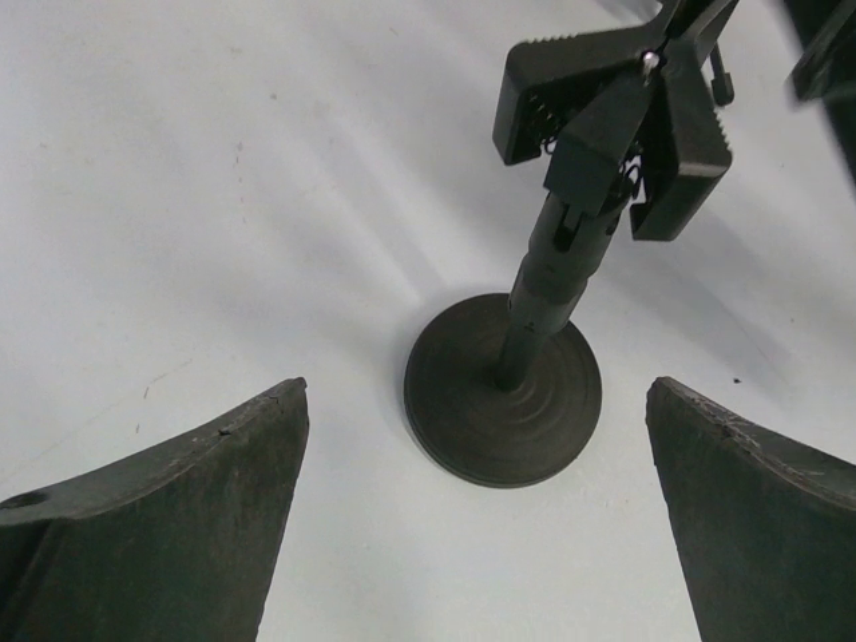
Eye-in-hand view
1. Would a 120 millimetres advance of the TCP along its approach vector fall short of the round-based clip stand near <504, 438>? Reply YES or NO.
NO
2. How far must I translate sideways so my jaws align with the round-based clip stand near <504, 438>, in mm?
13 millimetres to the right
